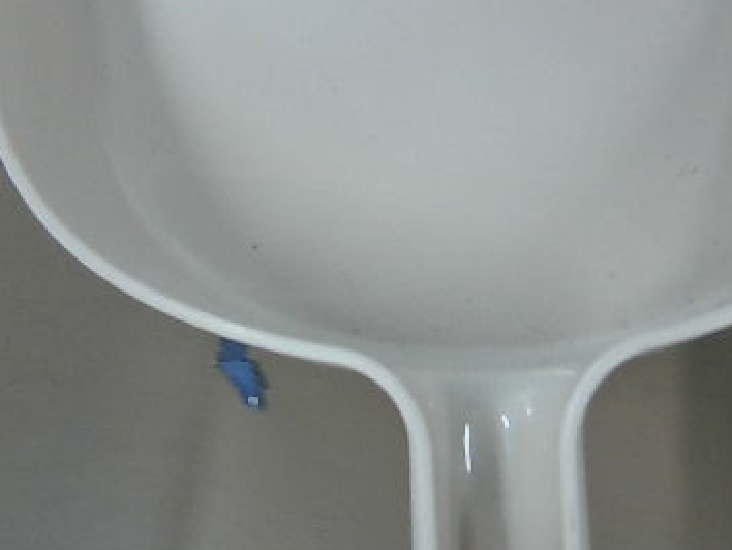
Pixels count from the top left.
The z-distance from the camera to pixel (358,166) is 24.1 cm.
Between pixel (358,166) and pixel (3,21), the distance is 8.4 cm.
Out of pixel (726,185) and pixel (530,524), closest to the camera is pixel (530,524).
